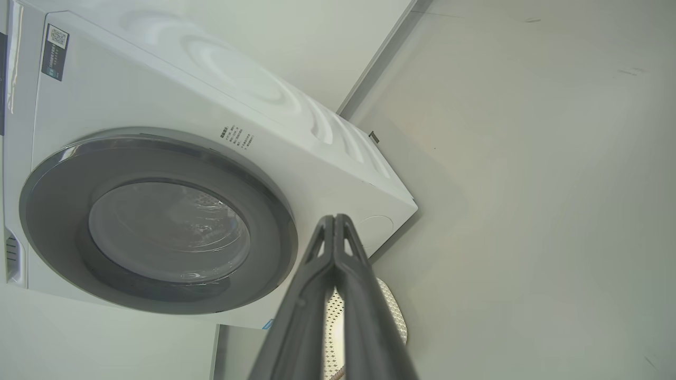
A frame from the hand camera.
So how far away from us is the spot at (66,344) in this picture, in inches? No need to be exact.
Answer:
36 inches.
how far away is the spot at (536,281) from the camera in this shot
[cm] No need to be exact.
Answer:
38 centimetres.
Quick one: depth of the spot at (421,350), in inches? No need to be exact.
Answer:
19 inches.
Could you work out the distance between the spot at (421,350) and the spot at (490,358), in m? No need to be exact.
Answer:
0.13 metres.
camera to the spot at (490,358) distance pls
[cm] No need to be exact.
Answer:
39 centimetres.
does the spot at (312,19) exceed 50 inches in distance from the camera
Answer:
No.
